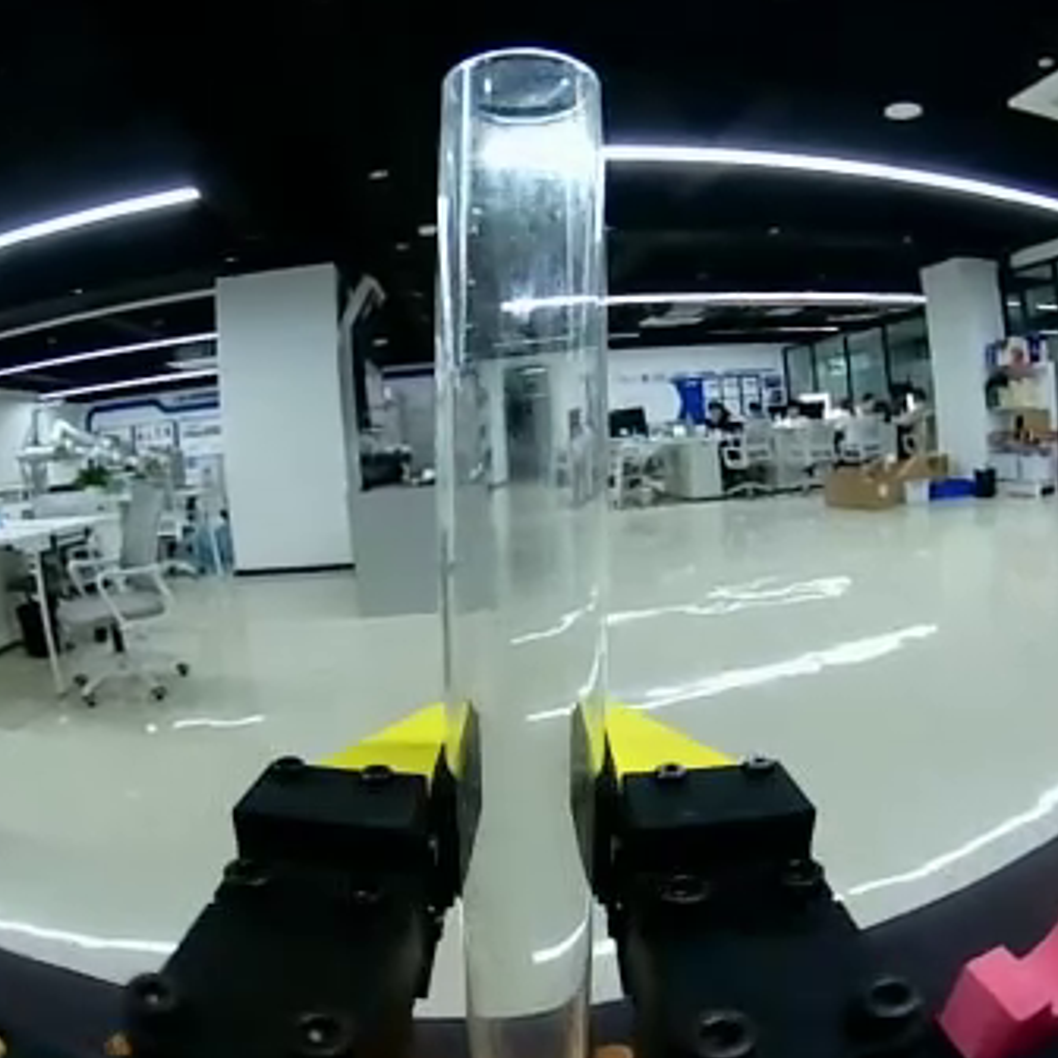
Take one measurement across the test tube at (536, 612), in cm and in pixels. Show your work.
Real size ≈ 2.2 cm
Opposite edges: (442, 612), (602, 612)
Size in pixels = 602 − 442 = 160 px
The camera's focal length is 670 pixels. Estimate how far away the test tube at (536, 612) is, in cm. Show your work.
Distance = focal length × real size / size in pixels = 670 × 2.2 / 160 = 9.2 cm
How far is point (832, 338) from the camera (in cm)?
576.2
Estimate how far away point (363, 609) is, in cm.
362.6
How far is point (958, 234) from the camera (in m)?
4.935
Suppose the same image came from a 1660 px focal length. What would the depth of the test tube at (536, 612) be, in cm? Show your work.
Distance = focal length × real size / size in pixels = 1660 × 2.2 / 160 = 22.8 cm
